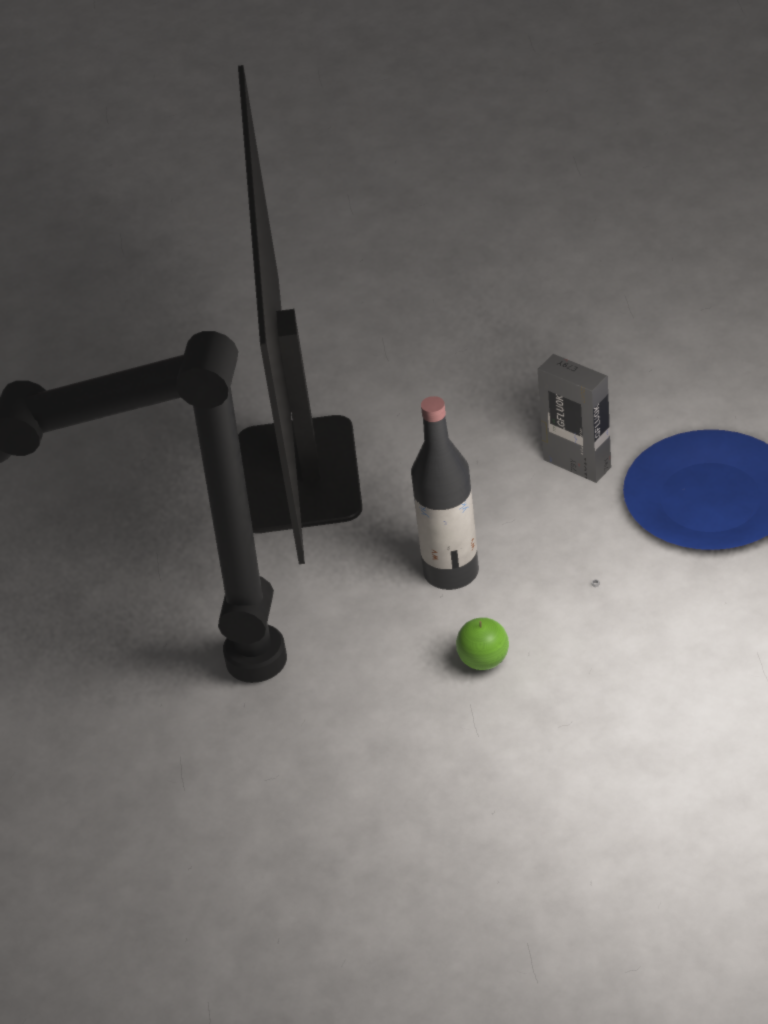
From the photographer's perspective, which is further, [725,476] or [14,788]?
[725,476]

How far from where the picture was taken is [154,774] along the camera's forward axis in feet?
9.498

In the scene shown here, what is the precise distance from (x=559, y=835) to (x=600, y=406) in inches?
25.38

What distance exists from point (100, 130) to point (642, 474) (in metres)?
1.293

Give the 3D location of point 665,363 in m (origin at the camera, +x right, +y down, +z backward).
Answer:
(0.414, -0.218, -3.363)

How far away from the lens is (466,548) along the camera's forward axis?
303.4 cm

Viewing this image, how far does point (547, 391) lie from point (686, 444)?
0.740 ft

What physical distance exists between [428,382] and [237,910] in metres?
0.965

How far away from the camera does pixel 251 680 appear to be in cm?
298.2

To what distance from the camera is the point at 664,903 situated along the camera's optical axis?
2.678 metres

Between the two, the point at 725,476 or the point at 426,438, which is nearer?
the point at 426,438

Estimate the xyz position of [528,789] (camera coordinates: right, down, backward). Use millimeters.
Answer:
(178, 342, -2819)

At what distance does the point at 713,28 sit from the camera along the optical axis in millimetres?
3983

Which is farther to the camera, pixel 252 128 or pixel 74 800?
pixel 252 128

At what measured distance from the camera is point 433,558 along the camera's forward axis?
3042 millimetres

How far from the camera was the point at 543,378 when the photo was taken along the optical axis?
3125 mm

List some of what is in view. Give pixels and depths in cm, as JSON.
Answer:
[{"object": "monitor", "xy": [288, 395], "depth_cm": 312.6}, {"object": "plate", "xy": [701, 489], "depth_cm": 316.1}]

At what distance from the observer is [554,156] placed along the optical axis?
12.331 feet
